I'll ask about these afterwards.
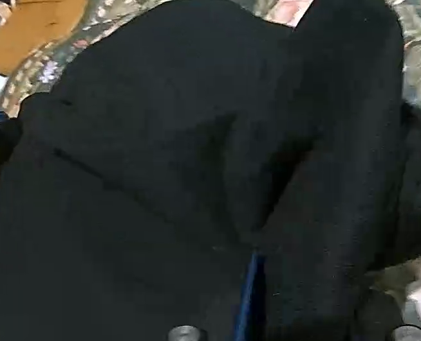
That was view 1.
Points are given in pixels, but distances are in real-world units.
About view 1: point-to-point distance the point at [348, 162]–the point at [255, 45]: 10.3 cm.
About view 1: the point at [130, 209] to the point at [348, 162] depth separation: 6.8 cm.
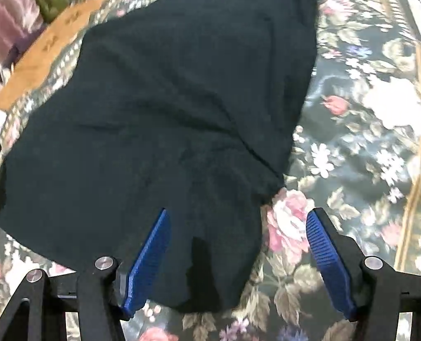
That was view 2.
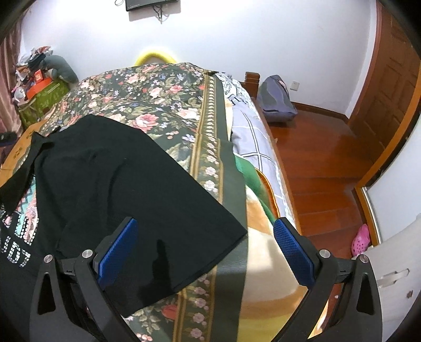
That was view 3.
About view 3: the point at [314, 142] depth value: 109.3 cm.
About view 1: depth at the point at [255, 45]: 19.3 cm.
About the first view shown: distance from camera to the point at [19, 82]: 44.5 cm.
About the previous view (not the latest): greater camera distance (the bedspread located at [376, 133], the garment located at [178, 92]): The garment.
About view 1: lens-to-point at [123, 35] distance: 25.4 cm.
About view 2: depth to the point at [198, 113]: 20.9 cm.
